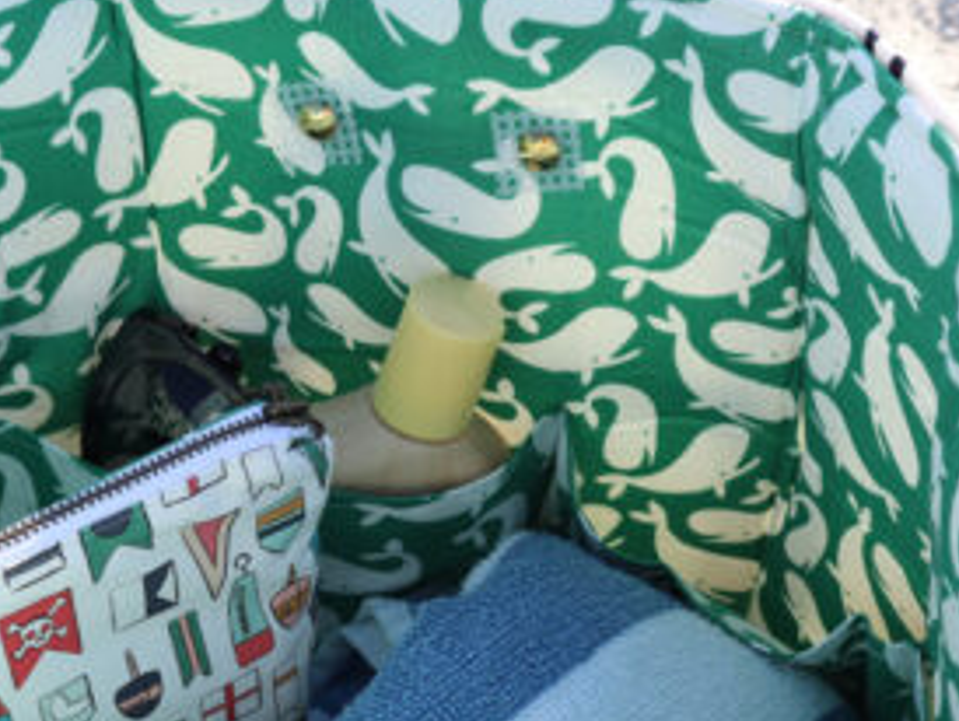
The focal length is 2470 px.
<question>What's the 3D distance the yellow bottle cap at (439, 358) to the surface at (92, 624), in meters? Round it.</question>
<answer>Around 0.15 meters</answer>
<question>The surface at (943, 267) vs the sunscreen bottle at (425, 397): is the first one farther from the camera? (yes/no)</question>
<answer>No</answer>
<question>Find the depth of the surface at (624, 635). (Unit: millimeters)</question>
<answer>Around 746 millimeters</answer>
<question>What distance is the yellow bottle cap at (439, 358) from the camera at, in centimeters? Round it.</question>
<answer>Around 78 centimeters</answer>
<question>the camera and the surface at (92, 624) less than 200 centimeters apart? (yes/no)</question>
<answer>Yes</answer>
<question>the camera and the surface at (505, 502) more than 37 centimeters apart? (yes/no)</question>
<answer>Yes</answer>
